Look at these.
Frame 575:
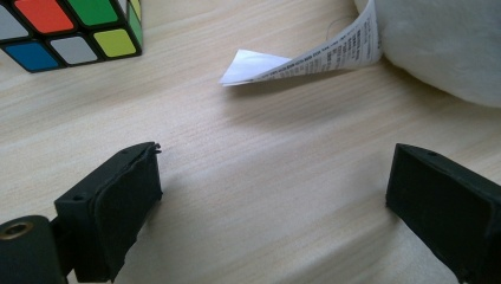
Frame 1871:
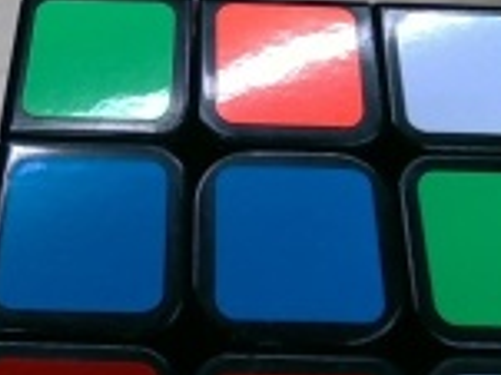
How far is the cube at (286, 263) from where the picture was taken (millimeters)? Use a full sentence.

The cube at (286, 263) is at a depth of 72 millimeters.

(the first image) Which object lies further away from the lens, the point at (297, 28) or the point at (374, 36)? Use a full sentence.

Of the point at (297, 28) and the point at (374, 36), the one sitting further away is the point at (297, 28).

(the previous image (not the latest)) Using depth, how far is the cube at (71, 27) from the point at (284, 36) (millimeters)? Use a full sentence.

In the real scene, the cube at (71, 27) and the point at (284, 36) are separated by 99 millimeters, point to point.

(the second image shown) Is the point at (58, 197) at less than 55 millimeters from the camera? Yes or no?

no

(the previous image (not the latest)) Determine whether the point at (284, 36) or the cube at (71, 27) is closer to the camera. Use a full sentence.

Comparing the point at (284, 36) with the cube at (71, 27), the nearer to the camera is the cube at (71, 27).

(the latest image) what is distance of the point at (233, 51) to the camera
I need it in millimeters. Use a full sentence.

From the lens, the point at (233, 51) is about 83 millimeters away.

